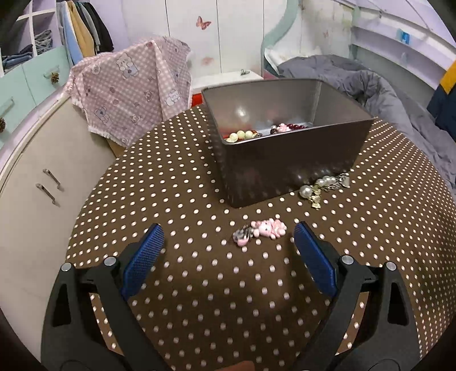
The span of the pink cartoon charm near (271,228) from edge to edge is 0.6 in.
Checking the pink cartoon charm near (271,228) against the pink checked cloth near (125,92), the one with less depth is the pink cartoon charm.
